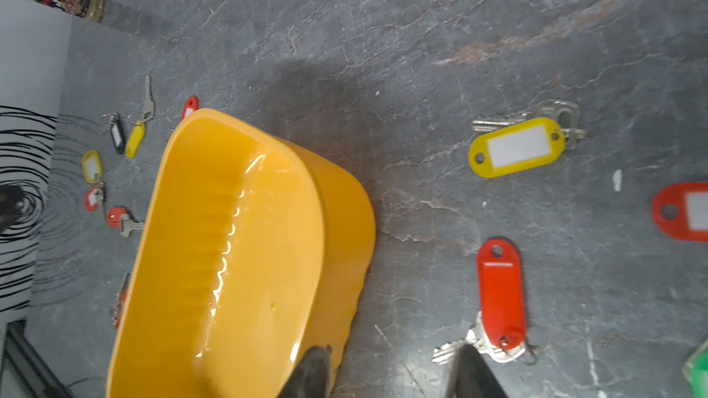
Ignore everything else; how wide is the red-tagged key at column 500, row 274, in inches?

0.8 in.

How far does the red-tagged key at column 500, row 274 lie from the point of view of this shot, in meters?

0.185 m.

